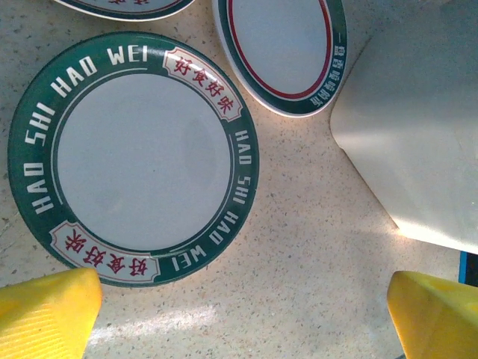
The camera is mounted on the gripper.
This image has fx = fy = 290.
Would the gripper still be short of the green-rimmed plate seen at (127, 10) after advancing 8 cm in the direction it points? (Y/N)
Y.
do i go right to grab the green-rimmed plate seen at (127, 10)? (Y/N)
N.
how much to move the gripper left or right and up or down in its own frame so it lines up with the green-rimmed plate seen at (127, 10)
Left: 8.0 cm and up: 8.6 cm.
